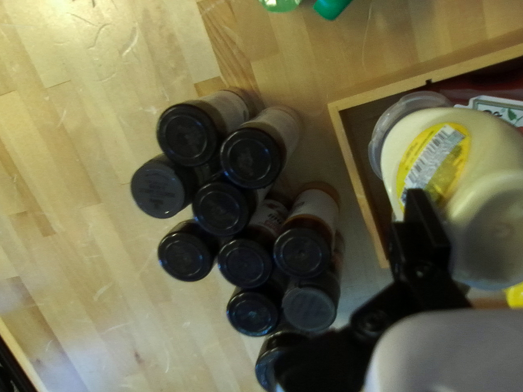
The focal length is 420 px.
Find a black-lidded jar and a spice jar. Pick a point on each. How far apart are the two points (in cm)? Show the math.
Black-lidded jar: at (187, 249), depth ≈ 32.5 cm
Spice jar: at (305, 241), depth ≈ 31.3 cm
Gap in the image plane ≈ 9.1 cm
Depth gap = 32.5 - 31.3 = 1.2 cm
Total distance = sqrt(gap in the image plane^2 + depth gap^2) = sqrt(9.1^2 + 1.2^2) = 9.2 cm
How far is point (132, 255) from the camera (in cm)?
46.0
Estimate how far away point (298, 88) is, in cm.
37.6
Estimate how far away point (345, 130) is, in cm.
32.8
